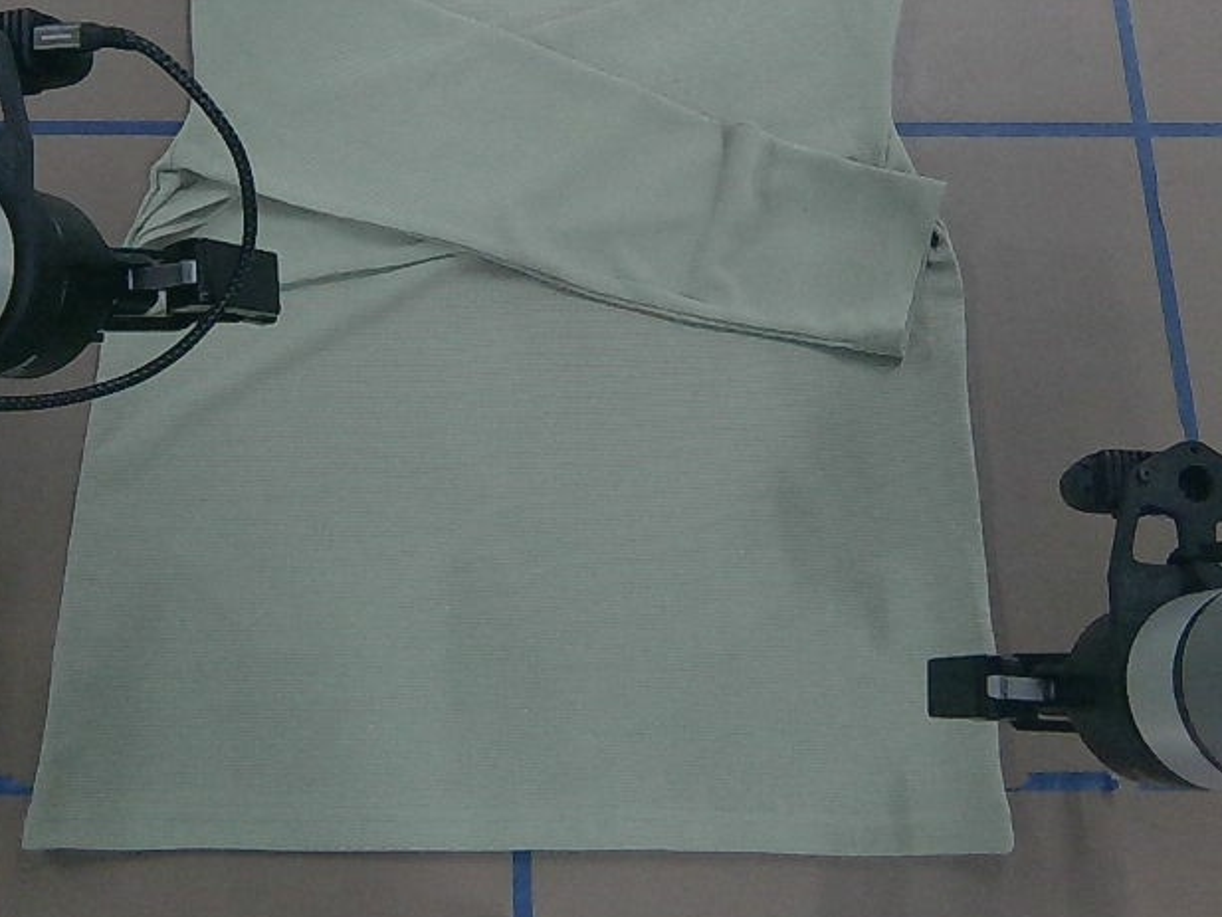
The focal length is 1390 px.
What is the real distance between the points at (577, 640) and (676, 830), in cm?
11.4
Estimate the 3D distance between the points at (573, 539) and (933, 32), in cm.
42.1
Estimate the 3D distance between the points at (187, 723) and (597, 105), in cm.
44.6
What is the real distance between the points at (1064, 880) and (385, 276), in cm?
51.1
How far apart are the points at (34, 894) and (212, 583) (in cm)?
18.2
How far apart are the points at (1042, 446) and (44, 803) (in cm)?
59.8
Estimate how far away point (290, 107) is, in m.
0.893
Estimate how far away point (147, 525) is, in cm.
80.2
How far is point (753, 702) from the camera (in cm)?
77.1
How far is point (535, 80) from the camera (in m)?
0.903
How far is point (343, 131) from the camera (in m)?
0.890
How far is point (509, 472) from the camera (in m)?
0.816
